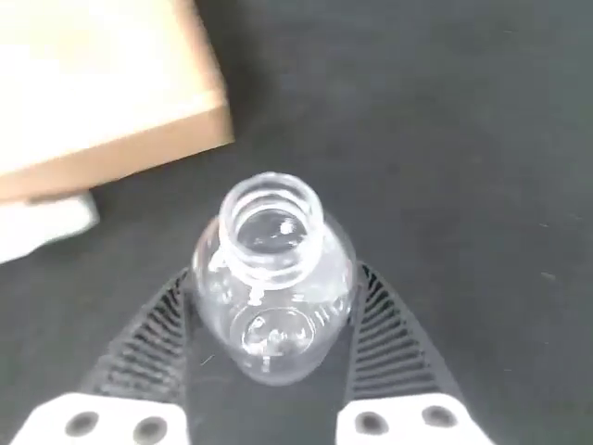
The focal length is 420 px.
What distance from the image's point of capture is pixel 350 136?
0.715ft

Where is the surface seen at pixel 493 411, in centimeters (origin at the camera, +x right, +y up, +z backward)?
(10.3, -9.8, -21.5)

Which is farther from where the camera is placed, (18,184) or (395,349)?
(18,184)

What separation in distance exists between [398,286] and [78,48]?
19.4cm

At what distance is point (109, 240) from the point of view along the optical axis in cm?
20.5

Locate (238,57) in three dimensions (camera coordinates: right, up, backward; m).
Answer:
(-0.027, 0.082, -0.215)

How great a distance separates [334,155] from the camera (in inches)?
8.54

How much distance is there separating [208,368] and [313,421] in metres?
0.058

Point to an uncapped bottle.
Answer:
(273, 311)

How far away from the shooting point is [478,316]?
218 mm

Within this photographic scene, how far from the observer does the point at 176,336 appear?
10.3 cm

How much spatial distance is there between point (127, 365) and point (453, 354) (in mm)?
176

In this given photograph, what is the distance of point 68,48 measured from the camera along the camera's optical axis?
0.200 meters

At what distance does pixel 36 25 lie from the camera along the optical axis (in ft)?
0.663

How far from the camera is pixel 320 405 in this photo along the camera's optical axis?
0.209 metres

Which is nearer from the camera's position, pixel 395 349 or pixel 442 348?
pixel 395 349

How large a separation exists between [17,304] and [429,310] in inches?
7.92

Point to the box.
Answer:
(103,103)
